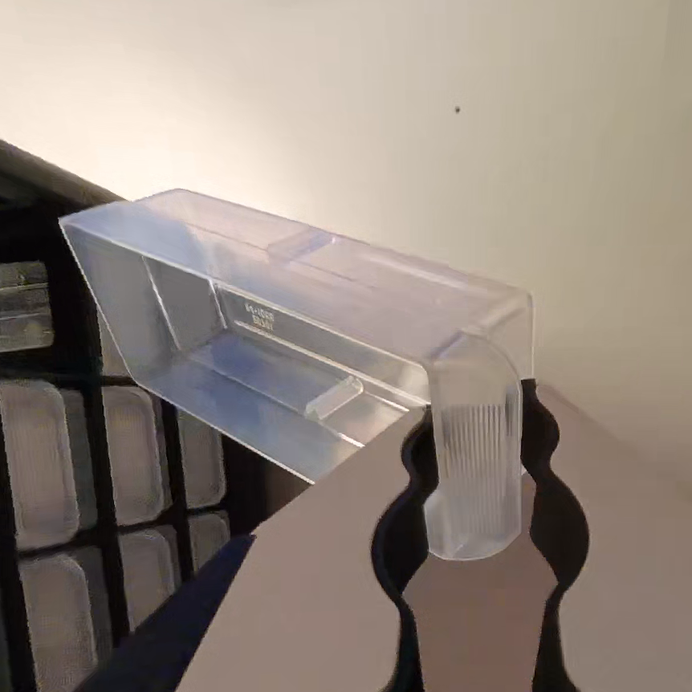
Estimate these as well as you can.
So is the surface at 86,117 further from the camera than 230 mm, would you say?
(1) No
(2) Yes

2

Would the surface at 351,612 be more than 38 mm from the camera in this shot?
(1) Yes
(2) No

1

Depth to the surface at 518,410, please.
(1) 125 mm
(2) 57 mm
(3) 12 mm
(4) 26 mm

1

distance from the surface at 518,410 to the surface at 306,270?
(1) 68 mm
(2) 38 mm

1

